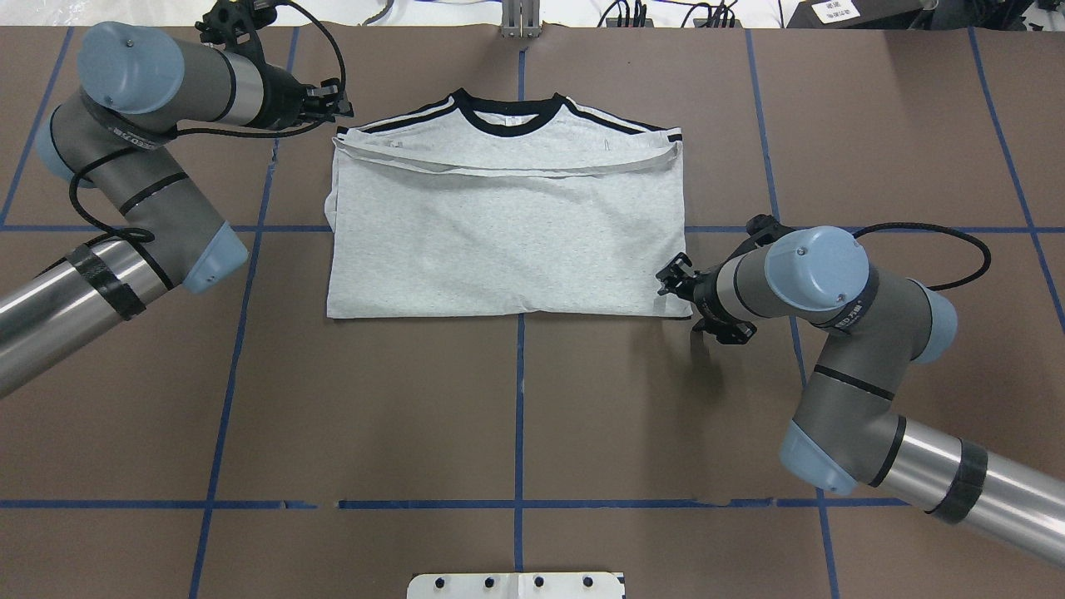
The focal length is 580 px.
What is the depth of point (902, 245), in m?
0.90
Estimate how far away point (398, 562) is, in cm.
73.3
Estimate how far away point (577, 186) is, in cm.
90.6
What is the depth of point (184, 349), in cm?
82.4
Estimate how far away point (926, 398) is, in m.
0.82
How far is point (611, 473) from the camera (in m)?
0.77
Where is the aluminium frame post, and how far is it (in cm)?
(521, 18), 99.2 cm
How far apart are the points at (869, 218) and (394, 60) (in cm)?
82.9
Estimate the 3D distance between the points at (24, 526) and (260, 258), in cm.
44.3
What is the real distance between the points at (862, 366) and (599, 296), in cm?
36.9
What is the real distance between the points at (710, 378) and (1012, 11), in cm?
99.0
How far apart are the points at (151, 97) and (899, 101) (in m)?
1.08
